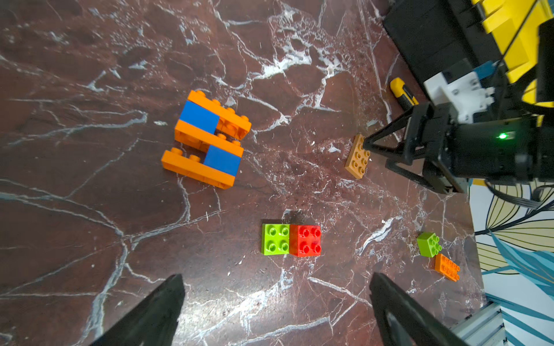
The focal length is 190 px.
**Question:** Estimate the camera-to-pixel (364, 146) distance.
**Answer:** 11.3 in

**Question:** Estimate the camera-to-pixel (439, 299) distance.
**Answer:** 14.7 in

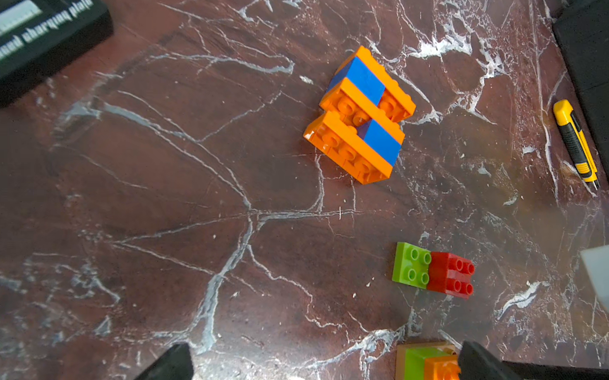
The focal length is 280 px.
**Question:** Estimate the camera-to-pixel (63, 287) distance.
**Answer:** 5.6 in

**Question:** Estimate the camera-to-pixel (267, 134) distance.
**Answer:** 7.7 in

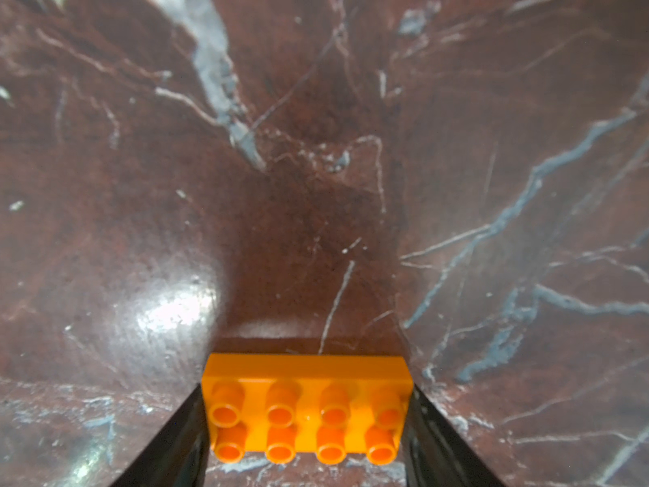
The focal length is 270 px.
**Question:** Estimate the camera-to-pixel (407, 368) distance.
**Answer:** 3.6 in

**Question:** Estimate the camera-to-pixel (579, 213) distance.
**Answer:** 3.1 in

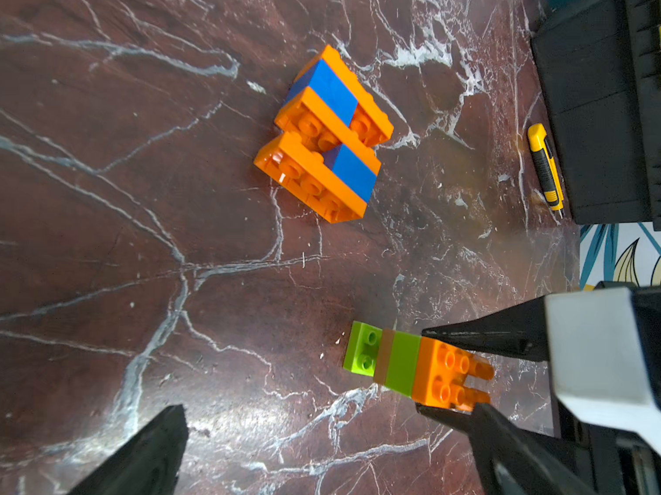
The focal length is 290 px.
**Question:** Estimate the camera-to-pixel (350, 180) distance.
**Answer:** 6.8 in

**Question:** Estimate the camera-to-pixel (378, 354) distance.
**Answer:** 7.4 in

